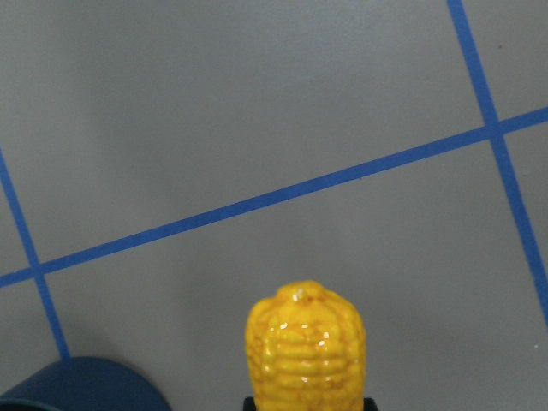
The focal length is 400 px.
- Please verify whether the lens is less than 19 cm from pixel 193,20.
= nope
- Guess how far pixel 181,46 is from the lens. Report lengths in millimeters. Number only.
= 320
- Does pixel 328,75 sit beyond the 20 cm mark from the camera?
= yep
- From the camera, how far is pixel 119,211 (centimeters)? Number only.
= 33.6
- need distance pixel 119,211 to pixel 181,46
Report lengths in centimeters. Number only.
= 14.7
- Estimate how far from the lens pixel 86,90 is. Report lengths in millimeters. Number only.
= 333
